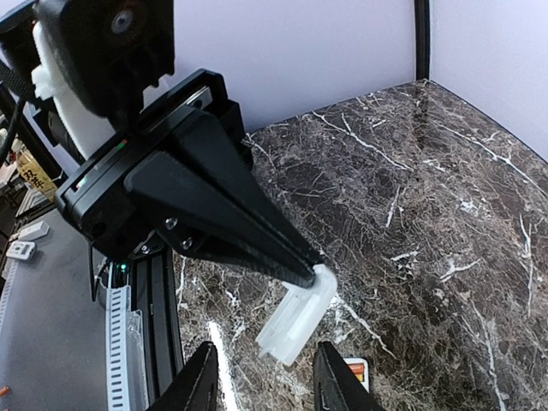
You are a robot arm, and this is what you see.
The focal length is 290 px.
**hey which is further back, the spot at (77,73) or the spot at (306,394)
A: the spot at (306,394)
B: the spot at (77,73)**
A

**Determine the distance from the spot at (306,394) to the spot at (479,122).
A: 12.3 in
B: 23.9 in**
B

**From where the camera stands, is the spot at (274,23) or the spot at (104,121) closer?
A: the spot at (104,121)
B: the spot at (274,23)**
A

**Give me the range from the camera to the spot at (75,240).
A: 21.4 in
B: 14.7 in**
A

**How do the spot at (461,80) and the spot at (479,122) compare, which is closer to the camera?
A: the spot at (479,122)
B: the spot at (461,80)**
A

